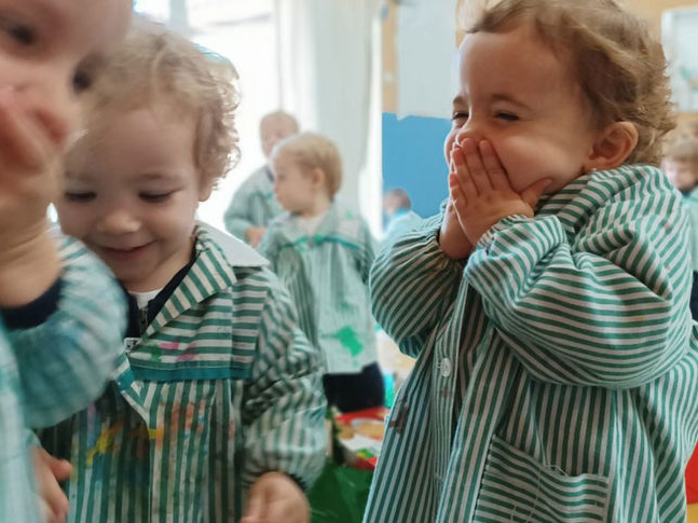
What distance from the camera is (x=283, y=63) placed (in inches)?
123

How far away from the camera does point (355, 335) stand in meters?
1.83

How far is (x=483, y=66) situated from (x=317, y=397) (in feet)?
1.19

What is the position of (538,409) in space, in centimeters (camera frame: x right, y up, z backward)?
(18, -14, -60)

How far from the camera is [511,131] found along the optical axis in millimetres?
622

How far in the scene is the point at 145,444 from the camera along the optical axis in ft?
1.86

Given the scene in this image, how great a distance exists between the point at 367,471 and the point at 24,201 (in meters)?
1.07

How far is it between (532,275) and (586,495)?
0.66ft

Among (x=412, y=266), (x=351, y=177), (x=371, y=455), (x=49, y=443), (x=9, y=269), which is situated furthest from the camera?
(x=351, y=177)

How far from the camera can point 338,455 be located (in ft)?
4.47

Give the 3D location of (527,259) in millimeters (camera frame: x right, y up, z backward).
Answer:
(153, 2, -552)

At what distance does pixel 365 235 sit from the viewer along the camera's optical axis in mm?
1894

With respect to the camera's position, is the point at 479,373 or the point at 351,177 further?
the point at 351,177

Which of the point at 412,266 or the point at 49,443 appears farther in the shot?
the point at 412,266

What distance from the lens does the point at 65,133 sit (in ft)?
1.01

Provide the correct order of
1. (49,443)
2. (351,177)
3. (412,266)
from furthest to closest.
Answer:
(351,177) → (412,266) → (49,443)

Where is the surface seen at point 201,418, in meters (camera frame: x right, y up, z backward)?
(-0.13, -0.14, -0.58)

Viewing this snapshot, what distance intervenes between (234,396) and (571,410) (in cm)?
31

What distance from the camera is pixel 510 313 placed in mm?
547

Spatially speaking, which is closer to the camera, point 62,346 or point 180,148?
point 62,346

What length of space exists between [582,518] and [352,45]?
2.81 m

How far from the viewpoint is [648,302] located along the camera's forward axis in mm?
537

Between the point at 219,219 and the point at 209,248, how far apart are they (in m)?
1.94
